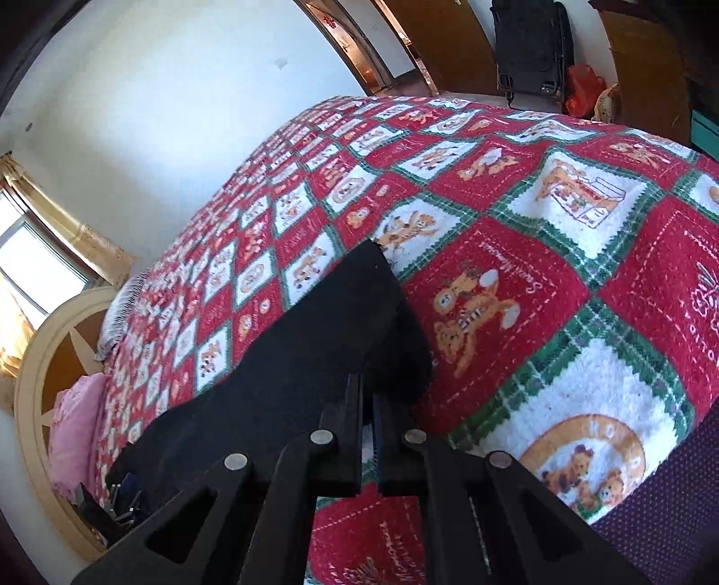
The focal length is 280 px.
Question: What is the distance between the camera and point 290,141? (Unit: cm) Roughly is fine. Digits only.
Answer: 83

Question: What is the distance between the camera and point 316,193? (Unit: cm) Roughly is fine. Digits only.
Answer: 43

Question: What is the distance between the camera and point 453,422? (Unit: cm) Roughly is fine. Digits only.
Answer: 11

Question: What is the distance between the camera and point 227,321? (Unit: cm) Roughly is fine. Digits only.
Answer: 38

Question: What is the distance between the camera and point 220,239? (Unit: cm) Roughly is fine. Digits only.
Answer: 62

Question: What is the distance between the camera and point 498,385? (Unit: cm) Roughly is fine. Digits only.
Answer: 10

